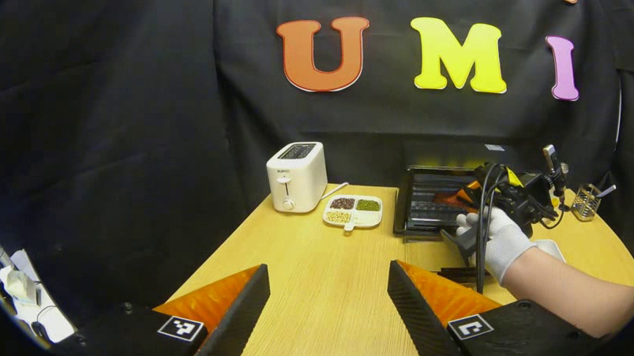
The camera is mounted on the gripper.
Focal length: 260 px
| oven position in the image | (437, 200) |
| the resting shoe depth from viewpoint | Resting shoe not visible |
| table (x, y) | (318, 267) |
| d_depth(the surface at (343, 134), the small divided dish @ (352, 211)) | 6.6 inches |
